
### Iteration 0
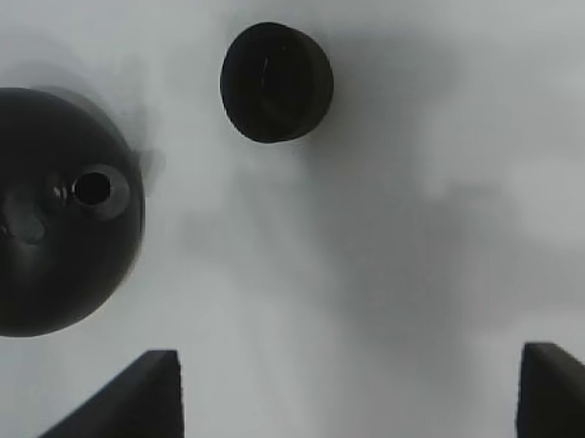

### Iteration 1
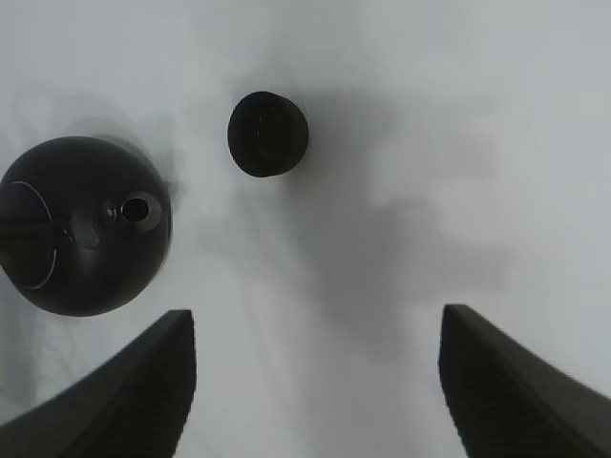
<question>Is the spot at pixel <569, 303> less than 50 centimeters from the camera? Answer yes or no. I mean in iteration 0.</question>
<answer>Yes</answer>
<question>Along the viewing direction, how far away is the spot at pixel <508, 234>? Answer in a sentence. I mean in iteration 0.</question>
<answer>The depth at the spot at pixel <508, 234> is 26.1 centimeters.</answer>
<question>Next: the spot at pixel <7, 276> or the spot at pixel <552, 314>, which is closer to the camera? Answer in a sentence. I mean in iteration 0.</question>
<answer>The nearer to the camera, of the spot at pixel <7, 276> and the spot at pixel <552, 314>, is the spot at pixel <552, 314>.</answer>
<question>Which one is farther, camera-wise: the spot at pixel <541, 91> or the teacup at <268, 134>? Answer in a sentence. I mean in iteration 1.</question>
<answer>From the camera's viewpoint, the farther of the spot at pixel <541, 91> and the teacup at <268, 134> is the teacup at <268, 134>.</answer>
